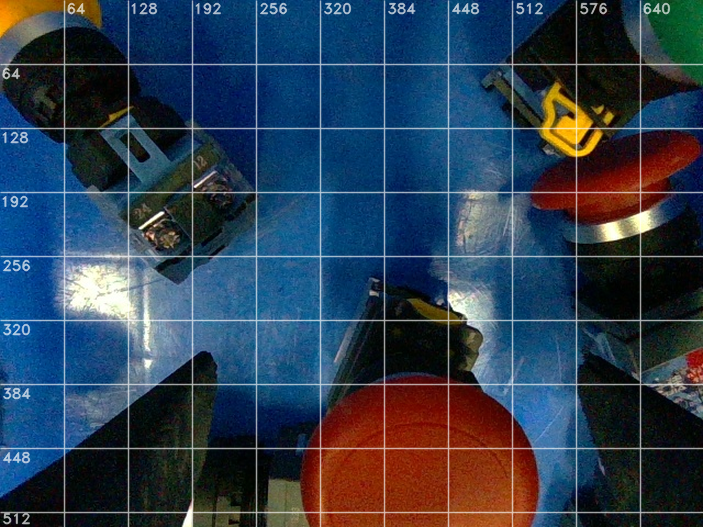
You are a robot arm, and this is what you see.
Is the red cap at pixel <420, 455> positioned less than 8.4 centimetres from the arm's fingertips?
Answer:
Yes
